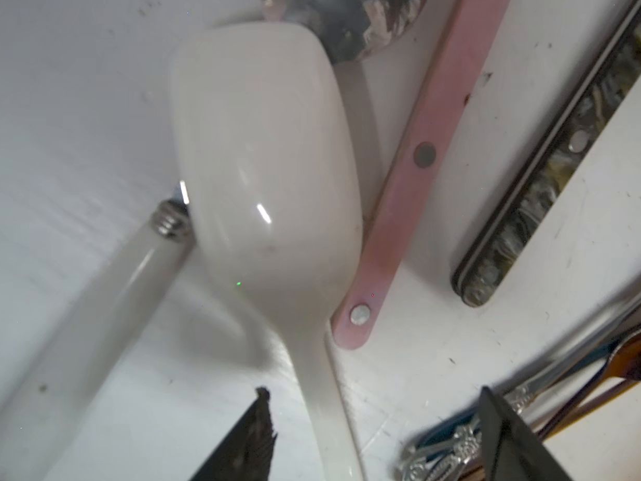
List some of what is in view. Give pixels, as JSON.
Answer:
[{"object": "white spoon", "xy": [262, 151]}]

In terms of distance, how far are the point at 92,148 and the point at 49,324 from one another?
0.043 m

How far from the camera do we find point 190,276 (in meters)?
0.100

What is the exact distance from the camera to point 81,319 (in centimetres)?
9.8

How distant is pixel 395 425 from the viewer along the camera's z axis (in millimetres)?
129

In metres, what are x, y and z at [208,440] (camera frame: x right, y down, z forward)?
(-0.033, 0.057, 0.118)

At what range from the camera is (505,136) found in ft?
0.321

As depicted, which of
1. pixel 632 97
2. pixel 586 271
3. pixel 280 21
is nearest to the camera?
pixel 280 21

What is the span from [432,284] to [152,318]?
81 mm

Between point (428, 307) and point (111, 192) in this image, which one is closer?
point (111, 192)

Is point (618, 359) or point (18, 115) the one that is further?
point (618, 359)

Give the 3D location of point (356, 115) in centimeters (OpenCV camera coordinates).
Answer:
(1.0, -3.1, 9.1)

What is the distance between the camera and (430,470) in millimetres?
133

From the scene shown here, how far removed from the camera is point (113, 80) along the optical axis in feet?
0.270

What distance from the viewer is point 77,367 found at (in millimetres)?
101

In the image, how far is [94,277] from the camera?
0.096 metres

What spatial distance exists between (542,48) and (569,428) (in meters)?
0.152

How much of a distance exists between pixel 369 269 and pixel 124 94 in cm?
7.1
